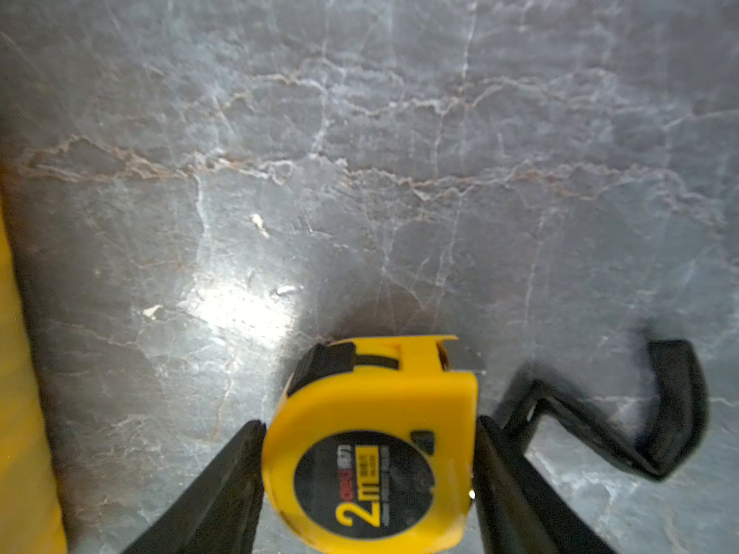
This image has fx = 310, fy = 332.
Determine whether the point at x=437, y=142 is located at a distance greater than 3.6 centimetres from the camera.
yep
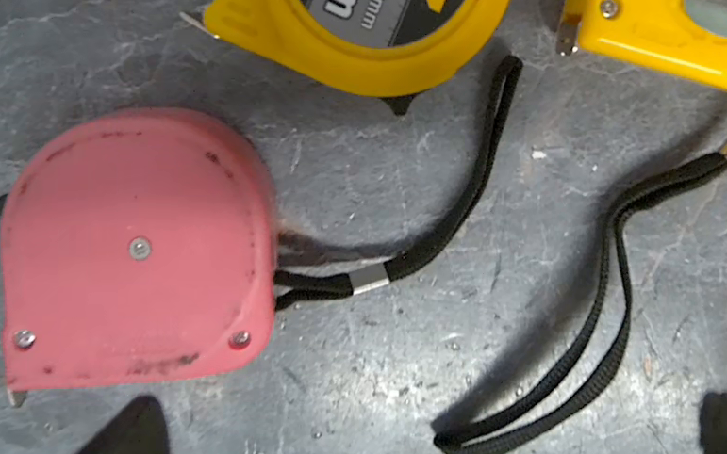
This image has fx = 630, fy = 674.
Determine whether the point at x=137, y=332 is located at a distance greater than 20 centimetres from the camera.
nope
